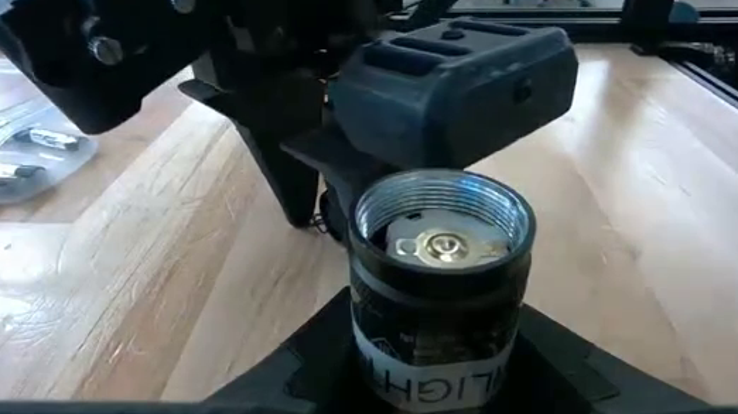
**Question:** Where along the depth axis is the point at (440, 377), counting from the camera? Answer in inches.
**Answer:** 2.7 inches

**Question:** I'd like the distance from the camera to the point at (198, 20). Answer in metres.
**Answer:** 0.137 metres

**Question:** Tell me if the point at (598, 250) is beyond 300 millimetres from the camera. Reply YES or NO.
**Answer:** NO

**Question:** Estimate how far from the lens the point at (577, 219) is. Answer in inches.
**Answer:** 8.7 inches

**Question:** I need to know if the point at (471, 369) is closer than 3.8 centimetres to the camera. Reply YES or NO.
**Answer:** NO

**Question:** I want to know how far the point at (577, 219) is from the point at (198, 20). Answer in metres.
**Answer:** 0.184 metres

